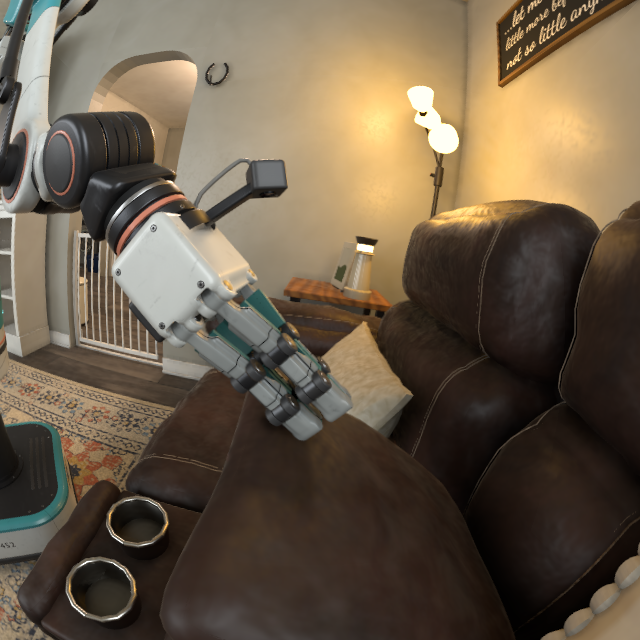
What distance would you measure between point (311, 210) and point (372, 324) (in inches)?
29.25

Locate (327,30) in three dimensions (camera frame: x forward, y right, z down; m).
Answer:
(1.175, 0.041, -1.571)

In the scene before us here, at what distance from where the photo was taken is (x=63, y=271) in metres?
1.508

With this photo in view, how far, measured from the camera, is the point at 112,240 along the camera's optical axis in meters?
0.163

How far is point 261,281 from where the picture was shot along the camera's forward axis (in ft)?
5.057

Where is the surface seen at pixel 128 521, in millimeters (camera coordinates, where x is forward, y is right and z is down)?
(335, -286, 301)

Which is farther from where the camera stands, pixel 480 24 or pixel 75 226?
pixel 75 226

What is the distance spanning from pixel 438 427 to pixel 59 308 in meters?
2.241

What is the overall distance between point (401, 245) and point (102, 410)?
65.34 inches

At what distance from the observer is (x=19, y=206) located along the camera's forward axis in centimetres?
16.6

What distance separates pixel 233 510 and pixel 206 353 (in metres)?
0.093

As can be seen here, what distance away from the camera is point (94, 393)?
1264 millimetres

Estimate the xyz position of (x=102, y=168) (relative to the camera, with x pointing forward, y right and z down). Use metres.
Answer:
(0.153, -0.143, -0.100)

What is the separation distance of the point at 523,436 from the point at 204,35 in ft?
7.076

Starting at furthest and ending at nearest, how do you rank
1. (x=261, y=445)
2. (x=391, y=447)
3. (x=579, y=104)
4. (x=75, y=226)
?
(x=75, y=226), (x=579, y=104), (x=391, y=447), (x=261, y=445)

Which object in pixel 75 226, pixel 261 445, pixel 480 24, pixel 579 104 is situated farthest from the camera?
pixel 75 226

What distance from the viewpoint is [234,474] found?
163 mm

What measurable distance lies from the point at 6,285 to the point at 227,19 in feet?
7.202

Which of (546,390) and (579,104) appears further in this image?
(579,104)

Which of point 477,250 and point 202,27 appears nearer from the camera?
point 477,250

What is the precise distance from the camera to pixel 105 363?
1584 mm

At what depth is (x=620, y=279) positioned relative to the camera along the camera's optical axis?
7.26 inches

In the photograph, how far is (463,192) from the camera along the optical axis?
4.390 feet
